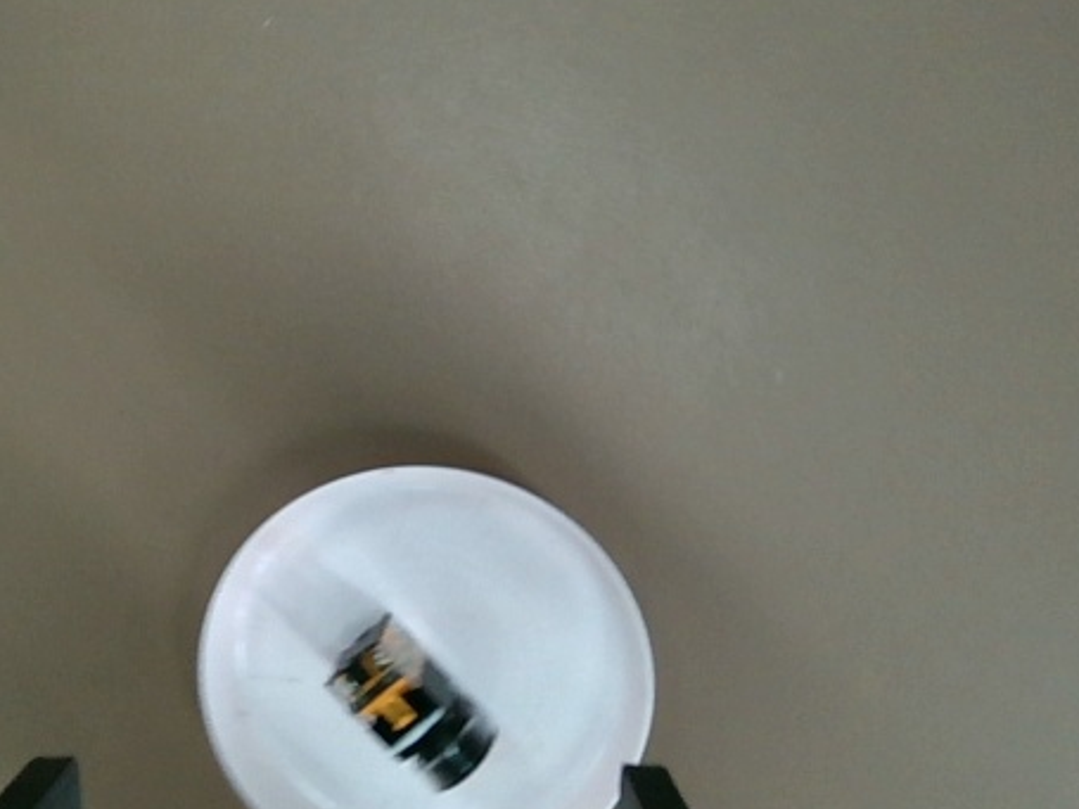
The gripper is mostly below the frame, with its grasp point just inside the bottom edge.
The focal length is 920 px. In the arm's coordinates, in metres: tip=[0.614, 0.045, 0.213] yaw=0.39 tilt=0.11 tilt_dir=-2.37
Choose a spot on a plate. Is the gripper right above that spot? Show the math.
Plate: pixel (511, 596)
Where the gripper would land: (439, 519)
Error right in the picture ≈ 0.028 m
Error up in the picture ≈ -0.031 m
Picture right, in the arm's axes = (cos(yaw), sin(yaw)) = (cos(0.39), sin(0.39)) = (0.925, 0.380)
Picture up, in the arm's axes = (-sin(yaw), cos(yaw)) = (-0.380, 0.925)
Move = error right · picture right + error up · picture up = 0.028 · (0.925, 0.380) + (-0.031) · (-0.380, 0.925) = (0.038, -0.018) m
Target = tip + move = (0.614, 0.045) + (0.038, -0.018) = (0.652, 0.027) m
Length of the move = √(0.038² + (-0.018)²) = 0.042 m
Lined up (within 0.02 m)? 0.042 ≥ 0.02, so no
